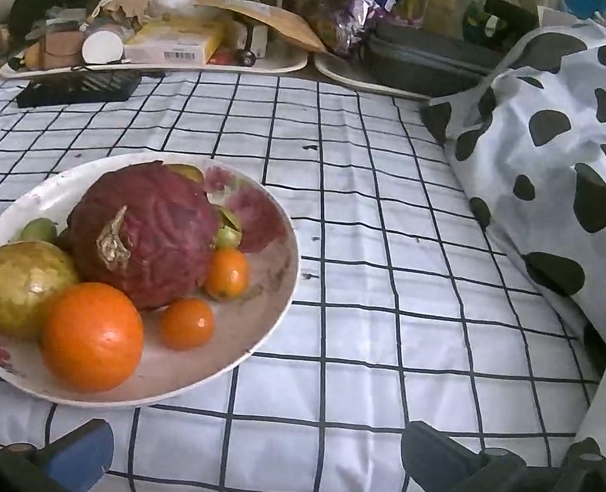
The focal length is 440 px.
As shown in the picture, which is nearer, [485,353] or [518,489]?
[518,489]

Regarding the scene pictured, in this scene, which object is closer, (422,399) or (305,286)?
(422,399)

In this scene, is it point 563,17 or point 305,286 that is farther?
point 563,17

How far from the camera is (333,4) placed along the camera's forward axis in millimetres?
516

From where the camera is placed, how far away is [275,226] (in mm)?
273

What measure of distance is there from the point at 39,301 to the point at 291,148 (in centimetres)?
26.5

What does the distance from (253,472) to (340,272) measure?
0.141 meters

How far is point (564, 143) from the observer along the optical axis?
1.200ft

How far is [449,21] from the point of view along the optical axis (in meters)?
0.636

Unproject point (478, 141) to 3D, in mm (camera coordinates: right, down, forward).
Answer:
(164, -102, 382)

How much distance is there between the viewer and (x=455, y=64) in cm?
46.3

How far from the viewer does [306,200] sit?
339 millimetres

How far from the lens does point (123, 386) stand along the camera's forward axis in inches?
7.41

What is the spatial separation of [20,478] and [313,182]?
0.319 m

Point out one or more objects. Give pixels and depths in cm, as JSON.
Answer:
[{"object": "orange", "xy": [91, 335], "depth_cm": 16.8}, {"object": "checked bed", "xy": [381, 321], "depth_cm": 26.2}, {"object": "purple fruit", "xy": [141, 236], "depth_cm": 19.0}]

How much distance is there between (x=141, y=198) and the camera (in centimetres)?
19.3

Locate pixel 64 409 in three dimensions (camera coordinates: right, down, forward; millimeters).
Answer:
(-122, 81, 190)

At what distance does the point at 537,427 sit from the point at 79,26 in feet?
2.146
